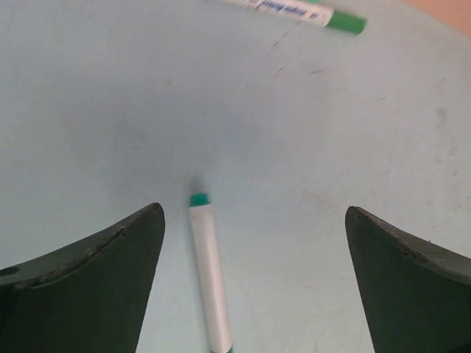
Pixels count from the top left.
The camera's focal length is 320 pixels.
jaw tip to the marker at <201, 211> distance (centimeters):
4.9
